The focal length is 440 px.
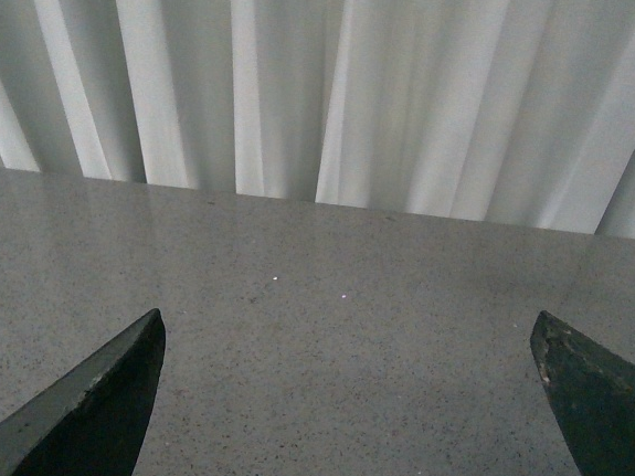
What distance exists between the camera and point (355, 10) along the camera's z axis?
527 mm

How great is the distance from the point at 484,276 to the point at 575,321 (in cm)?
11.1

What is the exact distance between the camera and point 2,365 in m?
0.396

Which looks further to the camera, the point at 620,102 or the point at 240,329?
the point at 620,102

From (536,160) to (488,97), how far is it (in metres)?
0.130

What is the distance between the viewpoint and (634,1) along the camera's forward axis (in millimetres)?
505

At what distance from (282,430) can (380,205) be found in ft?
1.416

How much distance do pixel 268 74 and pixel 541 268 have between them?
0.446 meters

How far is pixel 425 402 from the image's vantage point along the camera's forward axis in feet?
1.296

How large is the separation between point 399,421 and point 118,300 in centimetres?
31.9

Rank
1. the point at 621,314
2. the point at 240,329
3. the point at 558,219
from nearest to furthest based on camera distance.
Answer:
the point at 240,329 → the point at 621,314 → the point at 558,219

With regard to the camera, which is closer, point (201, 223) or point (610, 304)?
point (610, 304)

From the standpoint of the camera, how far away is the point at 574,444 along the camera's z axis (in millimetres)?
88

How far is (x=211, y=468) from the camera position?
331 mm

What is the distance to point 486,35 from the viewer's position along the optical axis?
1.720 ft

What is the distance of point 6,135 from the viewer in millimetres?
714

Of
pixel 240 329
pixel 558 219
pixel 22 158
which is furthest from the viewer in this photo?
pixel 22 158

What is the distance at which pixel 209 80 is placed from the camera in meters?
0.638

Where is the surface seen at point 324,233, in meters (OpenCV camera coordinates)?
(0.009, -0.006, 0.631)

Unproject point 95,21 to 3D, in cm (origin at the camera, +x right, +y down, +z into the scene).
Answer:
(-31.0, -30.2, 59.8)

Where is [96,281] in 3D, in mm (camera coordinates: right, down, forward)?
(-258, 50, 505)

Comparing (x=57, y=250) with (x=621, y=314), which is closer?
(x=621, y=314)

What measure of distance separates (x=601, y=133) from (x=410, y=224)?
27.3 centimetres
